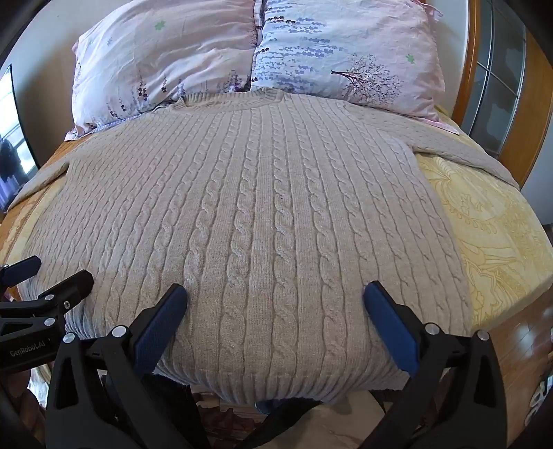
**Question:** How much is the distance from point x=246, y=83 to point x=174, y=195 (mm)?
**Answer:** Roughly 327 mm in a straight line.

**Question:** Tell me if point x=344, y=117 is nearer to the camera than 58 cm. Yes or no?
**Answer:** Yes

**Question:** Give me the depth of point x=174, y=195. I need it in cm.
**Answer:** 16.6 cm or so.

